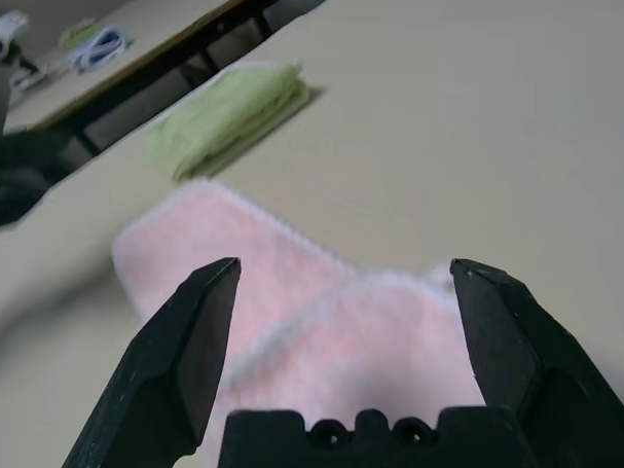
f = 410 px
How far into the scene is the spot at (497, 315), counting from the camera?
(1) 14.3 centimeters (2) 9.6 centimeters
(2) 9.6 centimeters
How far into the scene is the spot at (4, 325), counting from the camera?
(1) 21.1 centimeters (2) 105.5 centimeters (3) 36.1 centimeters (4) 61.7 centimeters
(3) 36.1 centimeters
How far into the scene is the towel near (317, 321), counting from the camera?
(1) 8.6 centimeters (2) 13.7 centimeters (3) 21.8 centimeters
(3) 21.8 centimeters
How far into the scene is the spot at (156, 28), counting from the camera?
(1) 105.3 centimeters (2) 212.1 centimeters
(1) 105.3 centimeters
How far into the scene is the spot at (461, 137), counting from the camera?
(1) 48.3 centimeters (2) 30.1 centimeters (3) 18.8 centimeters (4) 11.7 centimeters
(2) 30.1 centimeters
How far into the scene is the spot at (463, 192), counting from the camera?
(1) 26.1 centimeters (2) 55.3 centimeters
(1) 26.1 centimeters
